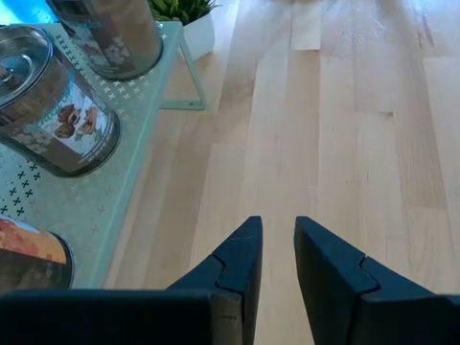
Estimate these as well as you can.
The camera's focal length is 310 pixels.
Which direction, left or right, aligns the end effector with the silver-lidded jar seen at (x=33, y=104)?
left
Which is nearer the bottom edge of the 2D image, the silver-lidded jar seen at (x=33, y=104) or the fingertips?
the fingertips
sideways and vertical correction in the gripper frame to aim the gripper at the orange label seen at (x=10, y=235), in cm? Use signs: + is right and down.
[-14.9, 3.8]
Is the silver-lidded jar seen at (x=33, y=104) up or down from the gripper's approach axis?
up
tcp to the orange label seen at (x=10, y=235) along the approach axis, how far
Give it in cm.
5.9
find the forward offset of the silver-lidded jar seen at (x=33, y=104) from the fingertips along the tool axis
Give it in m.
0.099
